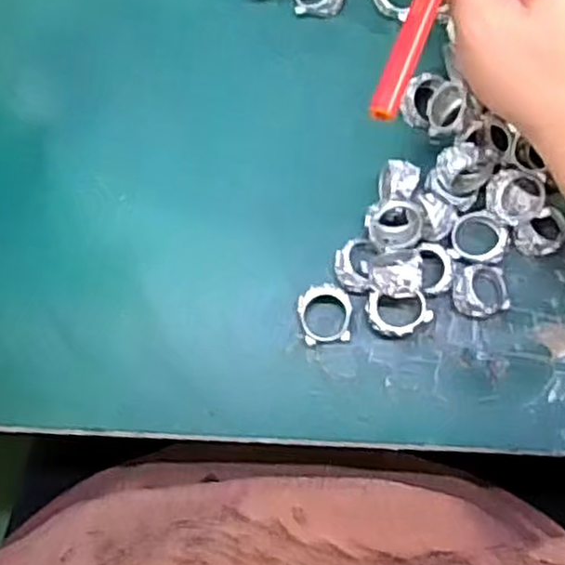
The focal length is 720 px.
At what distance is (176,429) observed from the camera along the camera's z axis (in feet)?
1.04

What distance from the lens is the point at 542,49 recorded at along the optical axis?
241 millimetres

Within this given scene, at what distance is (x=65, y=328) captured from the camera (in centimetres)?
32.7

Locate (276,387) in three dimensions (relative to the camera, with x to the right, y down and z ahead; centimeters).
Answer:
(-0.3, 4.6, 31.6)

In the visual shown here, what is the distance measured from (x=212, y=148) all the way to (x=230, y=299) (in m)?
0.07

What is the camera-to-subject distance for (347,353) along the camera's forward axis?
0.32 meters

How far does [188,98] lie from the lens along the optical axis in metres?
0.34

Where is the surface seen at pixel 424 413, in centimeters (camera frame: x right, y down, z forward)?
(6.1, 5.6, 31.2)

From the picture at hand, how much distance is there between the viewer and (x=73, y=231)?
1.093ft

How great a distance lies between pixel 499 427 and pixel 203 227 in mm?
157

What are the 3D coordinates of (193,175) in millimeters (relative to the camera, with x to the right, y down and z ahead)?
(-41, -50, 333)

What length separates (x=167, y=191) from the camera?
1.090 feet

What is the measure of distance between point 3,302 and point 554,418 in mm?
250

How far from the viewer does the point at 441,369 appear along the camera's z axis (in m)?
0.31

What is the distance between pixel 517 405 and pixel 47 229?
225mm

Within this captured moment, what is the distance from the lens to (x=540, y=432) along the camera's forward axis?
1.014ft

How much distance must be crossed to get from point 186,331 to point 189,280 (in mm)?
23

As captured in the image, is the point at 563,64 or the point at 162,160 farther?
the point at 162,160

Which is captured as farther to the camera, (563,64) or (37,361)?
(37,361)

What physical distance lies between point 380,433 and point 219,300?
0.09 metres
